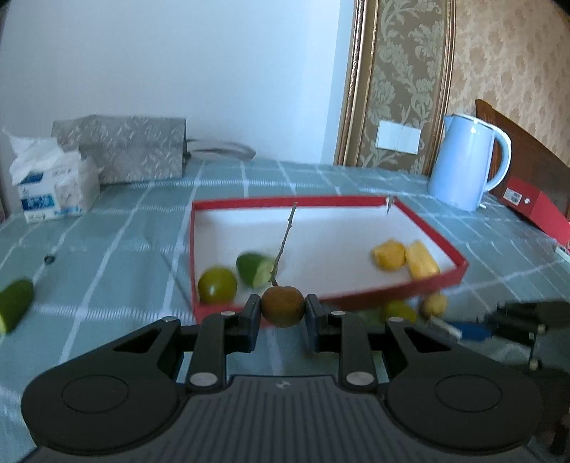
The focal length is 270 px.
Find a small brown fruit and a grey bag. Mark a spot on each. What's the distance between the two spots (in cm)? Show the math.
Small brown fruit: at (281, 302), depth: about 13.7 cm
Grey bag: at (135, 148), depth: about 42.9 cm
Gap across the image: about 34.3 cm
Depth gap = 42.9 - 13.7 = 29.2 cm
Straight-line distance = sqrt(gap across the image^2 + depth gap^2) = sqrt(34.3^2 + 29.2^2) = 45.0 cm
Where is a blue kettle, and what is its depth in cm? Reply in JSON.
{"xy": [458, 182], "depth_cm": 53.7}
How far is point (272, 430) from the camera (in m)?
0.044
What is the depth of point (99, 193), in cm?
39.5
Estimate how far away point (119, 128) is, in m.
0.399
